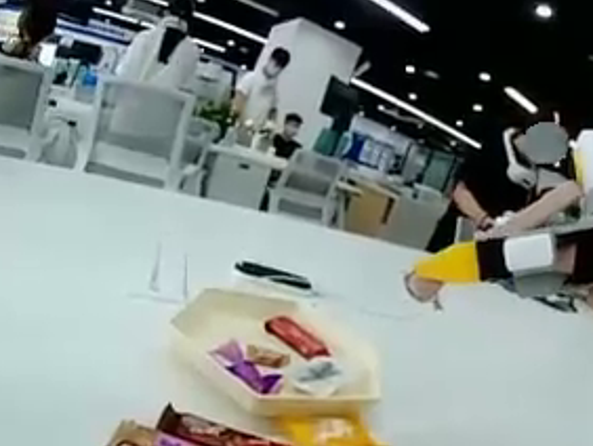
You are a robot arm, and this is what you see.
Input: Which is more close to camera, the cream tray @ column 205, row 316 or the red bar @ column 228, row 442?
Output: The red bar.
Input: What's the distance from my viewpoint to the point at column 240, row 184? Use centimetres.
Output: 299.5 cm.
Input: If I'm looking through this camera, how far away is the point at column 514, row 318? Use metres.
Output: 0.943 m.
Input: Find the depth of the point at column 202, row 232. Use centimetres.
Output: 80.4 cm.
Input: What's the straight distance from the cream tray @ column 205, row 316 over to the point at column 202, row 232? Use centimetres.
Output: 37.1 cm.
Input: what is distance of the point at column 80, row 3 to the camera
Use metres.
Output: 2.257 m.
